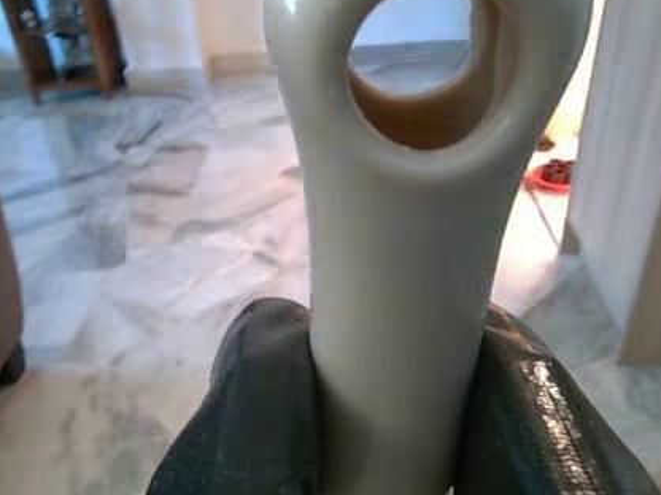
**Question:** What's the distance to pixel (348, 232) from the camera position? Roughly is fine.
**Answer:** About 65 mm.

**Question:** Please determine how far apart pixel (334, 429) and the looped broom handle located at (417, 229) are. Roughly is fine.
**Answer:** About 29 mm.

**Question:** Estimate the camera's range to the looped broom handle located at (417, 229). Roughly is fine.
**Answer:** About 63 mm.

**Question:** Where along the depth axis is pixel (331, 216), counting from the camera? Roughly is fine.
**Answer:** About 66 mm.

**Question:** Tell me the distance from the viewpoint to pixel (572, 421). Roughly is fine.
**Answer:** About 67 mm.

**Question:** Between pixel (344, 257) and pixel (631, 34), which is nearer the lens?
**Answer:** Pixel (344, 257).

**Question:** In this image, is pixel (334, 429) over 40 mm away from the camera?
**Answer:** Yes.

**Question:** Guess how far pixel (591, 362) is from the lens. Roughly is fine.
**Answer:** About 1181 mm.

